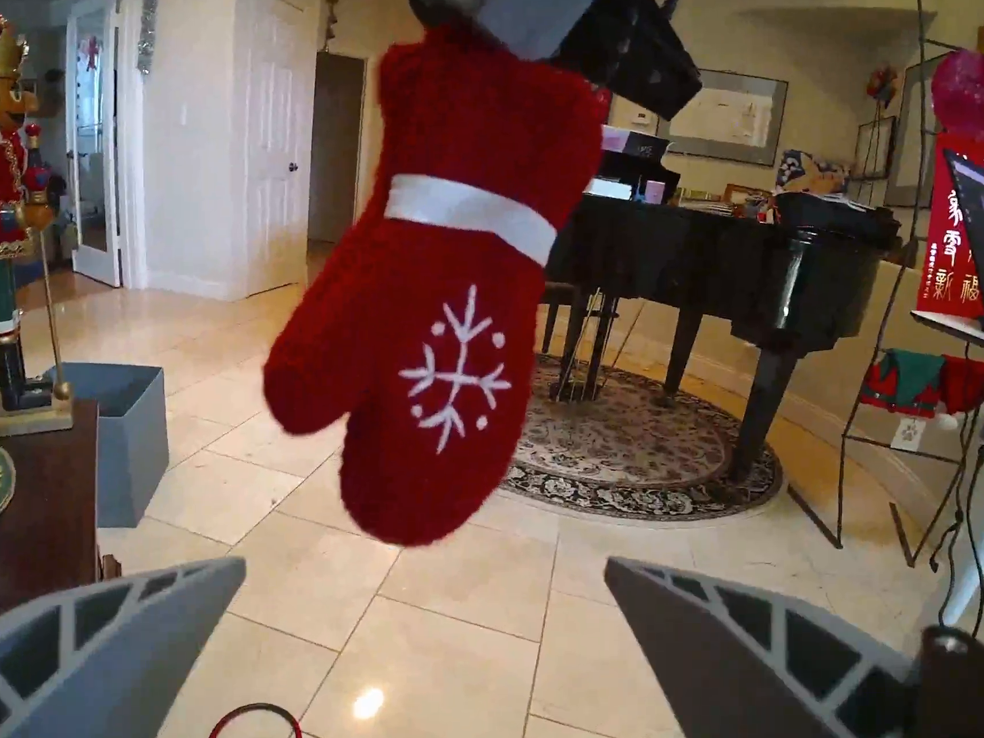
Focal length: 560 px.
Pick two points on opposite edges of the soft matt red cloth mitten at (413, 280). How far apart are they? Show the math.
Physical size ≈ 5.8 cm
Endpoints: (335, 250), (534, 327)
Size in the image = sqrt((534 - 335)^2 + (327 - 250)^2) = 213 px
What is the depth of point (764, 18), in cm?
289.1
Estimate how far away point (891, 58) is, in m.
2.50
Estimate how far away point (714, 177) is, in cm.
336.3
